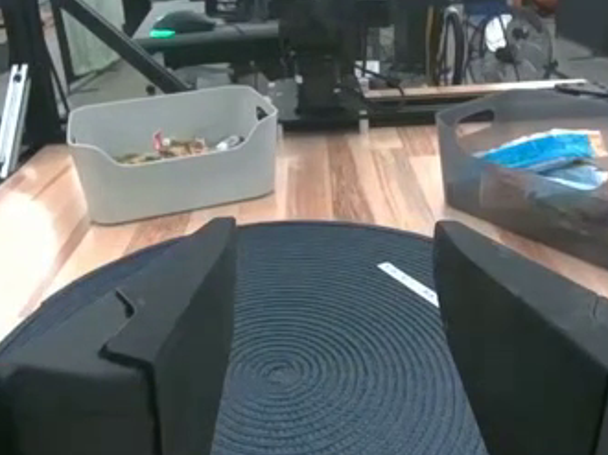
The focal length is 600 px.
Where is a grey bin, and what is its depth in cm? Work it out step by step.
Location: (181, 183)
Edge pixels: (75, 168), (276, 139)
Apparent size = √((276 − 75)² + (168 − 139)²) = 203 px
Physical size ≈ 18.3 cm
Distance = focal length × physical size / apparent size = 600 × 18.3 / 203 = 54.1 cm
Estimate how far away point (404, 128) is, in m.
0.756
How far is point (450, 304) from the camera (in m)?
0.097
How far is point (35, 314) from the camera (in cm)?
42.2
